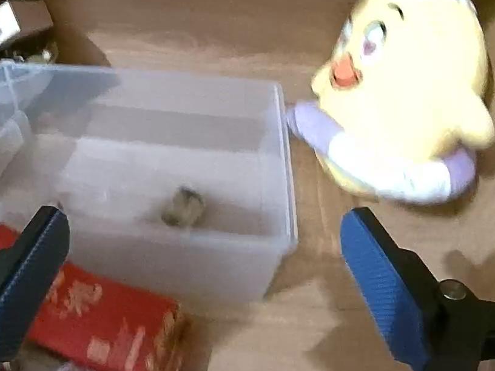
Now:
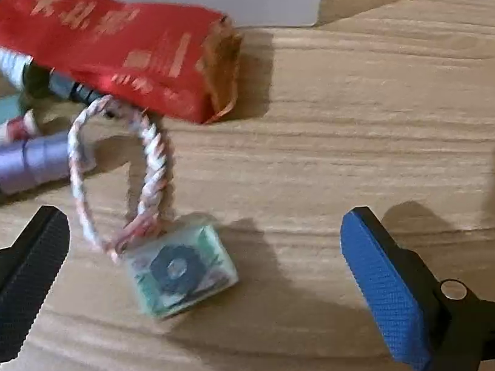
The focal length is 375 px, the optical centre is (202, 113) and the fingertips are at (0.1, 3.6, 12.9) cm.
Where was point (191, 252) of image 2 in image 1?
out of view
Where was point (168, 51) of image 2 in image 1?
[125, 345]
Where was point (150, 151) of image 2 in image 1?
out of view
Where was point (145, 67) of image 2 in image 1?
[105, 361]
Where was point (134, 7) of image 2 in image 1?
[97, 282]
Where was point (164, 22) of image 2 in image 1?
[124, 310]
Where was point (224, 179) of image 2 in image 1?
out of view
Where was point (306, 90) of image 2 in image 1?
[239, 370]
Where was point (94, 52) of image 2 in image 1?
[62, 329]
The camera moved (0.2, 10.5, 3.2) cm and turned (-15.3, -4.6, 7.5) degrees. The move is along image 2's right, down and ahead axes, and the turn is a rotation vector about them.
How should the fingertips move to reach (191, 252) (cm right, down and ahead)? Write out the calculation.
In image 1: out of view, so can't triangulate
Depth by eye ~ 12.5 cm
Right of the camera ~ -0.4 cm
Down from the camera ~ 4.9 cm
Offset = (right, down, depth) - fingertips = (-0.4, 4.9, 12.5) - (0.1, 3.6, 12.9) = (-0.5, 1.3, -0.4) cm
Between the fingers? maybe
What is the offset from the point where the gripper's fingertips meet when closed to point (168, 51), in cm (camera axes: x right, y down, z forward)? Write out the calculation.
In image 1: (125, 345)
Lens distortion: too large to triangulate
Depth by eye ~ 16.5 cm
Right of the camera = (x - centre x) * depth / focal length = (168 - 202) * 16.5 / 375 = -1.5 cm
Down from the camera = (y - centre y) * depth / focal length = (51 - 113) * 16.5 / 375 = -2.7 cm
Offset = (right, down, depth) - fingertips = (-1.5, -2.7, 16.5) - (0.1, 3.6, 12.9) = (-1.6, -6.3, 3.6) cm
Between the fingers? no
